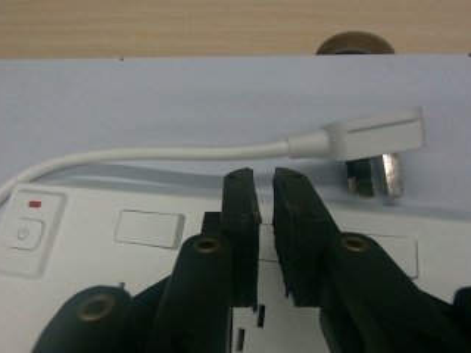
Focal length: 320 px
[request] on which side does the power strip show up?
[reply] left
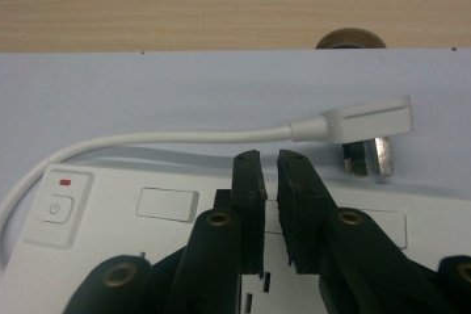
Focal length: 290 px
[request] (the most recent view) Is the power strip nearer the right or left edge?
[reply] left
